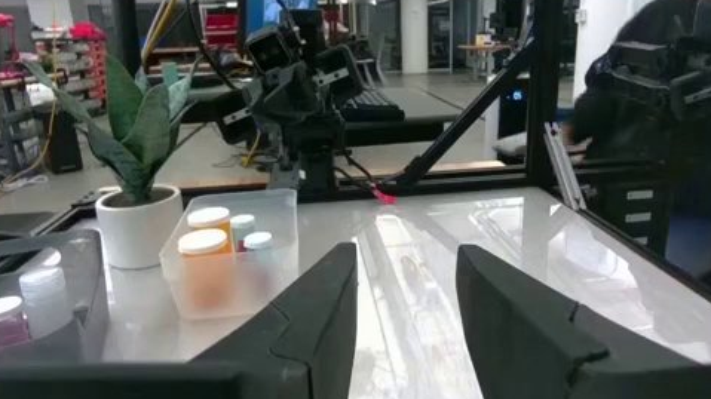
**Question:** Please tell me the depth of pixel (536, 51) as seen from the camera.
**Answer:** Roughly 609 millimetres from the viewpoint.

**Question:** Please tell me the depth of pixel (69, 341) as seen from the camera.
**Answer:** Roughly 328 millimetres from the viewpoint.

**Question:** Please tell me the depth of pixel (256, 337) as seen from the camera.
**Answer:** Roughly 65 millimetres from the viewpoint.

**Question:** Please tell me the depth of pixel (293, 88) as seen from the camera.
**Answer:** Roughly 504 millimetres from the viewpoint.

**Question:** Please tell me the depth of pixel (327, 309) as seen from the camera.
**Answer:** Roughly 74 millimetres from the viewpoint.

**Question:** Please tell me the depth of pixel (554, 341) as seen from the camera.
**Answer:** Roughly 64 millimetres from the viewpoint.

